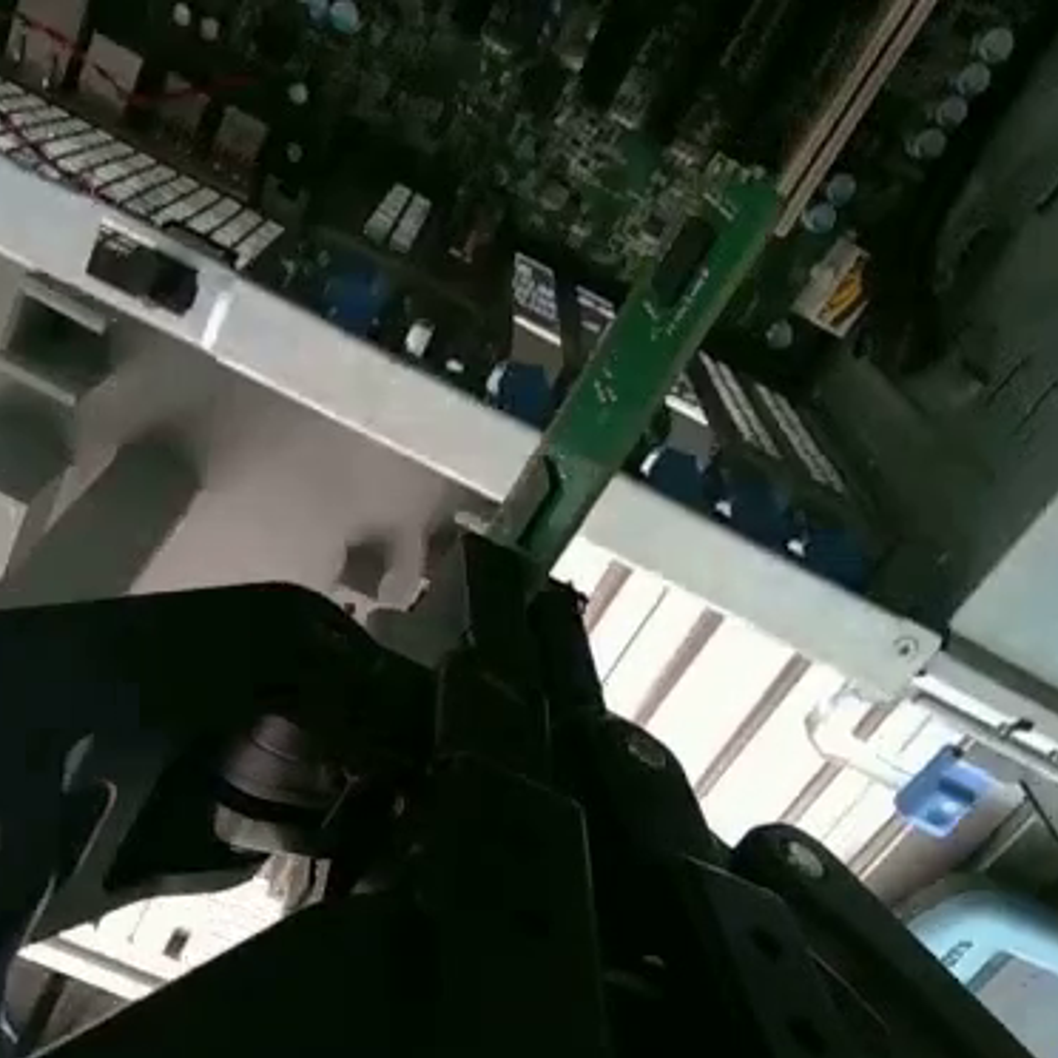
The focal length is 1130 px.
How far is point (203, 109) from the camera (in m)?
0.314
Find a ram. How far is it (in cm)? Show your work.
Position in the image: (649, 342)
Edge pixels: (516, 548), (762, 171)
Apparent size = √((762 - 516)² + (548 - 171)²) = 450 px
Real size ≈ 6.2 cm
Distance = focal length × real size / apparent size = 1130 × 6.2 / 450 = 15.6 cm
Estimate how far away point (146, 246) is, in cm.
20.2
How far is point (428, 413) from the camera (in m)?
0.213
